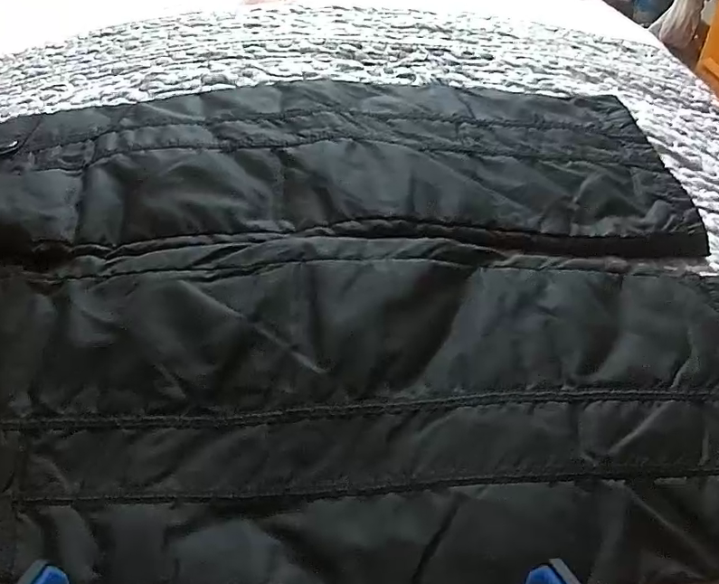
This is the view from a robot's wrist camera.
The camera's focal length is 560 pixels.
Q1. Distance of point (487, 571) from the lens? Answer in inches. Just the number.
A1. 8.9

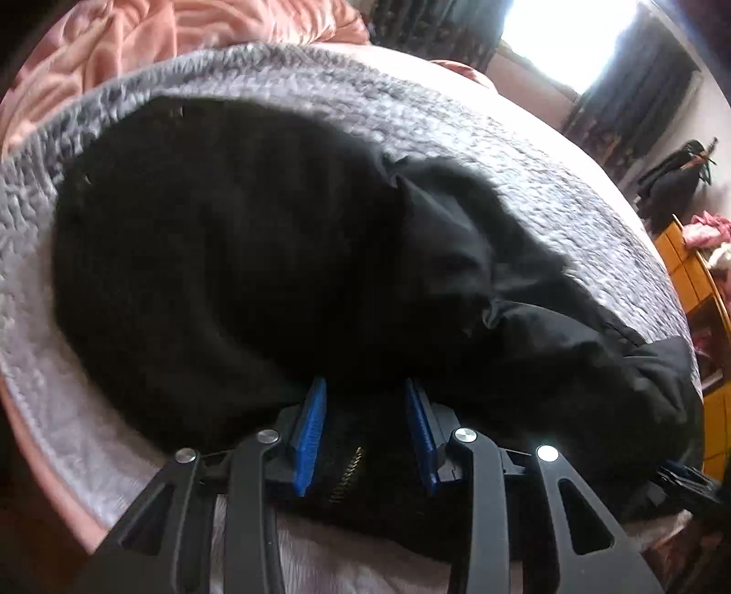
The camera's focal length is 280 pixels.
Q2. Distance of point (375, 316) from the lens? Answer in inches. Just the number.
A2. 4.1

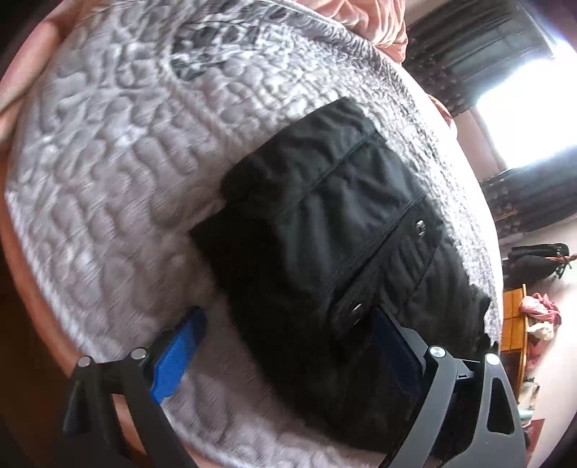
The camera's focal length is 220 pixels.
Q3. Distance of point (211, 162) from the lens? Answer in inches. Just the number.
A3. 5.1

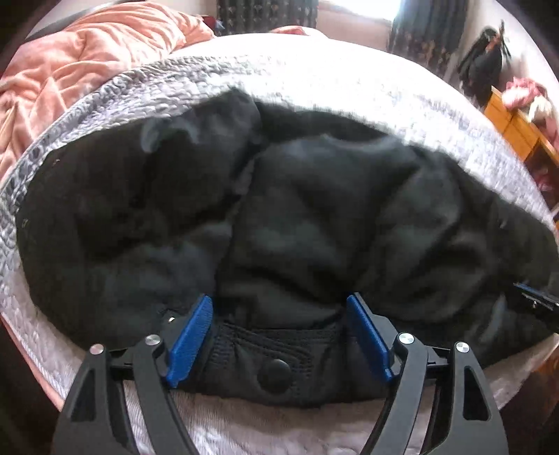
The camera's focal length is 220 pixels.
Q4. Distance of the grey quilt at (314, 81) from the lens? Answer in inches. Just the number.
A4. 12.3

